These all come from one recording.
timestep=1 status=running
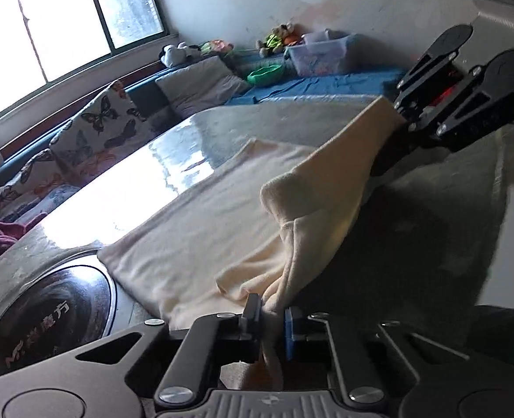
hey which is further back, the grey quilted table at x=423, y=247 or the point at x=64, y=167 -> the point at x=64, y=167
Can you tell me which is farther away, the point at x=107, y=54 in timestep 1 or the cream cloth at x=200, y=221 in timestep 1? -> the point at x=107, y=54 in timestep 1
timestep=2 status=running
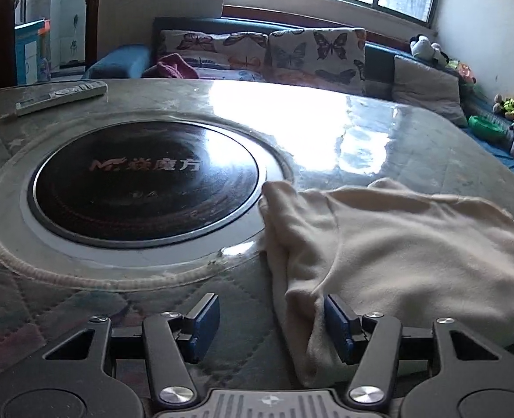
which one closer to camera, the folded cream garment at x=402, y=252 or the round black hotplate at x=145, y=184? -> the folded cream garment
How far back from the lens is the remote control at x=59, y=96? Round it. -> 0.42 meters
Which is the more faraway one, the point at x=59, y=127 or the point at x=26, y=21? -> the point at x=26, y=21
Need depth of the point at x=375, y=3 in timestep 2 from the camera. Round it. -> 2.40 meters
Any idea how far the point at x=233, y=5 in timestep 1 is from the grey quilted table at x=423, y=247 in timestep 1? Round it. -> 2.82 meters
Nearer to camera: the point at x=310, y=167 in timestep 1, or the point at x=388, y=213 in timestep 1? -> the point at x=310, y=167 in timestep 1
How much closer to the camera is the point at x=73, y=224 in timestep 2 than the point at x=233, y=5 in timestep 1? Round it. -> 2.18 meters
